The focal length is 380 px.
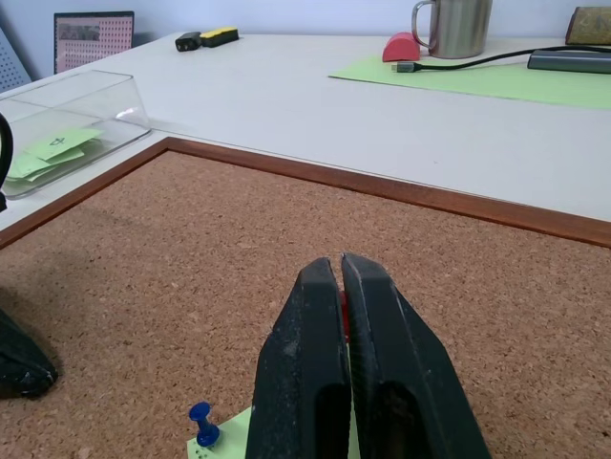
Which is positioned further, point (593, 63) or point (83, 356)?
point (593, 63)

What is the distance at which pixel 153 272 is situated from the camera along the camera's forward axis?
7.75 inches

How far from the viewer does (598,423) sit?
11.5 cm

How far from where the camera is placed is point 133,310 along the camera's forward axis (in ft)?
0.581

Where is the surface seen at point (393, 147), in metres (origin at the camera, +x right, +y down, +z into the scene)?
(0.072, -0.064, 0.290)

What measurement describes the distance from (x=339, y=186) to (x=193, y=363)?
0.139m

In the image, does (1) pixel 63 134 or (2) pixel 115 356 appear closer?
(2) pixel 115 356

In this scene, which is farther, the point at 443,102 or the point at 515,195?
the point at 443,102

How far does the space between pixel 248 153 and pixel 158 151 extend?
0.085 metres

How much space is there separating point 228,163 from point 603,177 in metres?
0.251

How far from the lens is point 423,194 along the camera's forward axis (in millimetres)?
218

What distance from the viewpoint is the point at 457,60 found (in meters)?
0.448

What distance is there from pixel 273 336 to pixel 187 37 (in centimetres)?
72.7

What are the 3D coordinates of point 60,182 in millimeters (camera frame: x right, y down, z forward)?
(-202, -41, 314)

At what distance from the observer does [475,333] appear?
0.145 metres

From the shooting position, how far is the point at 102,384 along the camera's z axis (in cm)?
14.7

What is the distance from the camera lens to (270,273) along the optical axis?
0.185 m
